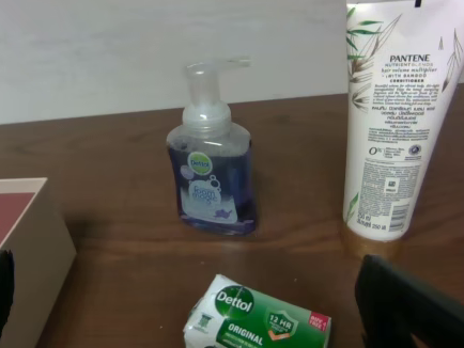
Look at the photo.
### Would a robot be mistaken if it reported that the bottle at pixel column 210, row 141 appears left of the Pantene tube at pixel column 412, row 24 in the camera image?
no

### After a horizontal flip of the picture, would the bottle at pixel column 210, row 141 sit further to the right or left than the Pantene tube at pixel column 412, row 24?
right

### With y growing downward, would a filter keeping objects whose y is greater than the y of the Pantene tube at pixel column 412, row 24 keep the bottle at pixel column 210, row 141?
yes

